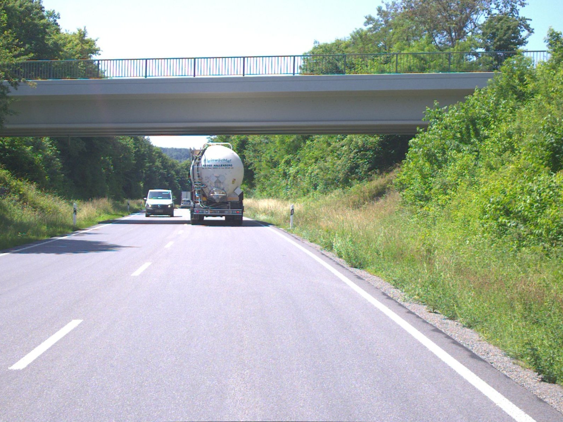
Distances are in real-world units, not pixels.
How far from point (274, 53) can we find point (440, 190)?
695 inches

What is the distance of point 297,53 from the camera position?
59375mm

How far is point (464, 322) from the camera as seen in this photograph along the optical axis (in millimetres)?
14951

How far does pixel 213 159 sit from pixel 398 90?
33.6ft

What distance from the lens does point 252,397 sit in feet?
29.4

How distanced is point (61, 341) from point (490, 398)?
195 inches

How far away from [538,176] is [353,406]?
2378cm

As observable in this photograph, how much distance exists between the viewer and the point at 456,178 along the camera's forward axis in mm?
43725

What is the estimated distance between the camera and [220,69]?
60.2m

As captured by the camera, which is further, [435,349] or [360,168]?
[360,168]

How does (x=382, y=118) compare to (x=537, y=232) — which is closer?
(x=537, y=232)

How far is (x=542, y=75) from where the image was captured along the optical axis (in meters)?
49.4

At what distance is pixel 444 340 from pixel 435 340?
0.30 ft

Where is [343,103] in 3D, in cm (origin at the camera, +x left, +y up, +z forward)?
(-311, 534, 6021)

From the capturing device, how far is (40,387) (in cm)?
932

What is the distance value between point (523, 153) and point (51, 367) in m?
28.3

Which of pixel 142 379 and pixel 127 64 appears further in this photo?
pixel 127 64

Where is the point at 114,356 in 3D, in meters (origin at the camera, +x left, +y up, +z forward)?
(1.55, -1.33, 11.14)

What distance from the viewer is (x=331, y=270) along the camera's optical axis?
23.5 m

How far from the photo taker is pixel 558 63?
4908 centimetres

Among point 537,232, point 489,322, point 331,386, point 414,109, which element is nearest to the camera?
point 331,386

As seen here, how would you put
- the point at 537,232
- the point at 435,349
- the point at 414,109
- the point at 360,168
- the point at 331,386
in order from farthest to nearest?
the point at 360,168 > the point at 414,109 > the point at 537,232 > the point at 435,349 > the point at 331,386

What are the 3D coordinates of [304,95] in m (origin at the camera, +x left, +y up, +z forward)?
(-1.17, 5.75, 60.60)
